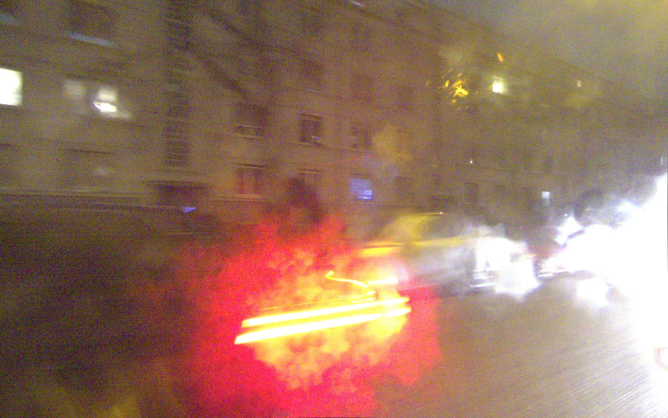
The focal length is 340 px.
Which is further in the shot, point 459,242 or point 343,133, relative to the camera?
point 343,133

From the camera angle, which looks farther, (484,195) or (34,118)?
(484,195)

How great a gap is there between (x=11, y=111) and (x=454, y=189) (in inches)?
983

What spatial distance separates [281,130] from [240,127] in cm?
223

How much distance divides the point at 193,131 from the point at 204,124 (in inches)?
23.4

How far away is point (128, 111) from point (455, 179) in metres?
21.2

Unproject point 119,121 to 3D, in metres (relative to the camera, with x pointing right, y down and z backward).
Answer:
(-9.48, -3.77, -14.93)

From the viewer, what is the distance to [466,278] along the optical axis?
6719 millimetres

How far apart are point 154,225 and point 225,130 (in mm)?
16725

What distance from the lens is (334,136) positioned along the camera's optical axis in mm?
20424

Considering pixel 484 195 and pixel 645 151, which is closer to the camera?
pixel 645 151

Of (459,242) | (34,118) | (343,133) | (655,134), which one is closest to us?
(459,242)

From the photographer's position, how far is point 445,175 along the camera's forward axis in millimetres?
25608

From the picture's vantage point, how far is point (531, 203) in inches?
974

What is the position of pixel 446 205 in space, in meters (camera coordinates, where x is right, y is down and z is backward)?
(8.22, -0.42, -25.61)

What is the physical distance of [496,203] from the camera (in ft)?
93.1

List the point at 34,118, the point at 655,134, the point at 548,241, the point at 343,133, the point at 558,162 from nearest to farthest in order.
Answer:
the point at 548,241 < the point at 34,118 < the point at 343,133 < the point at 655,134 < the point at 558,162

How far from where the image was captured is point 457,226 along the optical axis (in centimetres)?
675

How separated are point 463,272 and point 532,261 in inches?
114

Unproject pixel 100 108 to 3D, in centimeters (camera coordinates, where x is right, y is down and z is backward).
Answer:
(-1016, -427, -1477)

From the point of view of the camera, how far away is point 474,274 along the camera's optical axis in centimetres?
672

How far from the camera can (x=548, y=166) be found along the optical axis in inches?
1290

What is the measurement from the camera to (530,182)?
1215 inches
